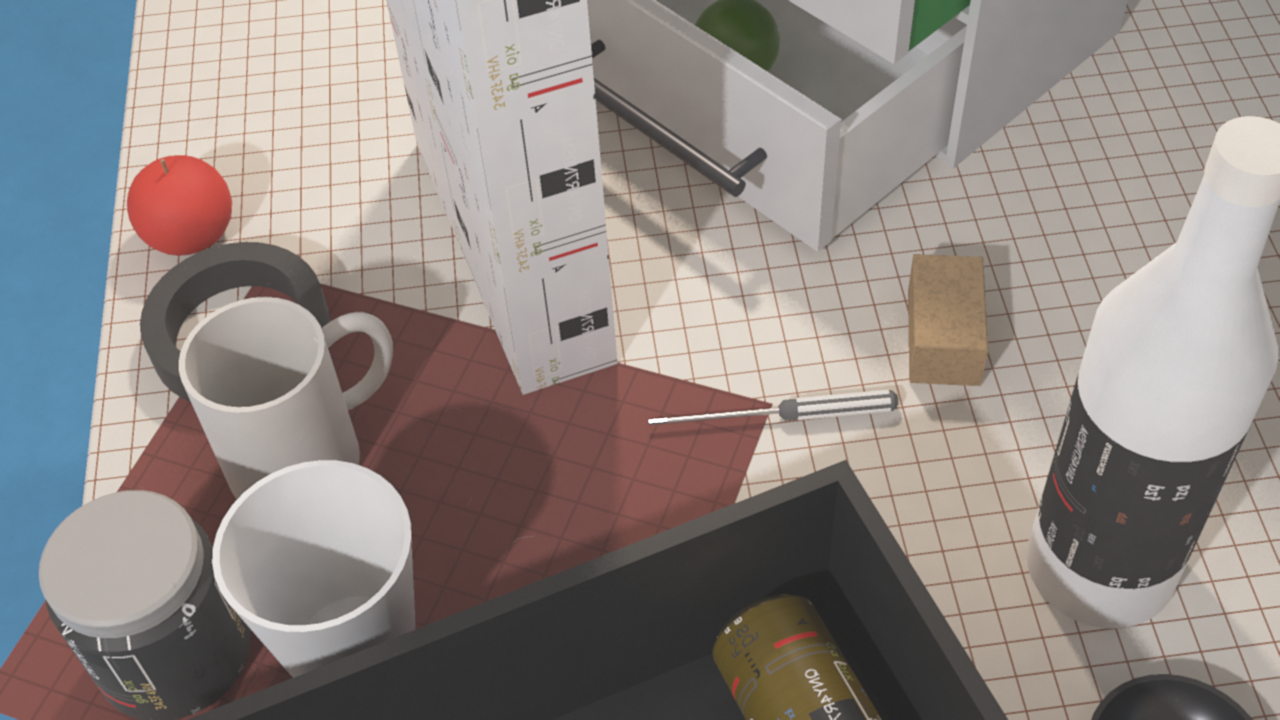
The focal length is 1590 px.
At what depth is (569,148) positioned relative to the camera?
2.510 ft

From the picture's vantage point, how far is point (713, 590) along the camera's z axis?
2.442 feet

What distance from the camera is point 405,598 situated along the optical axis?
73.7cm

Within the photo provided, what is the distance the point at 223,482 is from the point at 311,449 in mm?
82

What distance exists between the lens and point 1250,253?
1.992 feet

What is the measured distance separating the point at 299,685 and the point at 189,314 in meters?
0.349

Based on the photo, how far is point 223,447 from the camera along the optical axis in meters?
0.811

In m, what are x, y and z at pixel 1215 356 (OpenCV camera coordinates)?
(0.230, -0.001, 0.636)

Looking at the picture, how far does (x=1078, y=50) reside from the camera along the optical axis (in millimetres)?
1030

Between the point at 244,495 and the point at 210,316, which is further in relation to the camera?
the point at 210,316

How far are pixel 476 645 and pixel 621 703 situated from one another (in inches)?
4.59

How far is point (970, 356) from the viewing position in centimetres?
86.9

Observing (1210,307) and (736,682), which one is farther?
(736,682)

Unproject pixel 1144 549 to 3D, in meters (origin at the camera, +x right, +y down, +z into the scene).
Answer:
(0.233, 0.088, 0.735)

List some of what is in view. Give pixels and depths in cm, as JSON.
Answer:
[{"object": "screwdriver", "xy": [810, 407], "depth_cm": 87.2}, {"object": "cup", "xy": [318, 562], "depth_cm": 79.5}]

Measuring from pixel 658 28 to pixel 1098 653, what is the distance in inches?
16.79

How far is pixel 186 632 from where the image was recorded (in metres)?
0.734

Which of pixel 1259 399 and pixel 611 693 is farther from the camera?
pixel 611 693
